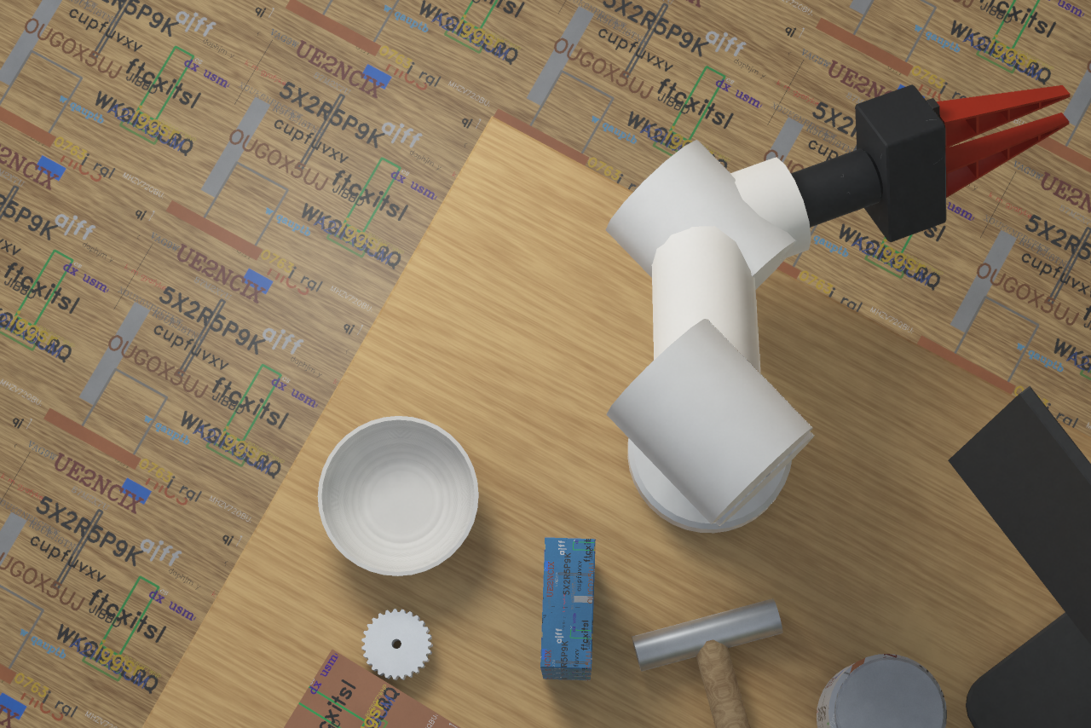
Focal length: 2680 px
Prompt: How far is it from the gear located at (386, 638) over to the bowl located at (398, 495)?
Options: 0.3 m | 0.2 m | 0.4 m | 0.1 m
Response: 0.1 m

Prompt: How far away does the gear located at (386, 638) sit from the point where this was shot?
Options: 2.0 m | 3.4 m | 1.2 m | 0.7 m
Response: 2.0 m

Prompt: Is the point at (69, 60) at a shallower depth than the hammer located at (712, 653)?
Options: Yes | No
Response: No

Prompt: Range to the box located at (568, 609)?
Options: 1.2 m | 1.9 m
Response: 1.9 m

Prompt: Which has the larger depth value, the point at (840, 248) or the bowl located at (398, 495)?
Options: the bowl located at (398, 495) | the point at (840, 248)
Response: the point at (840, 248)

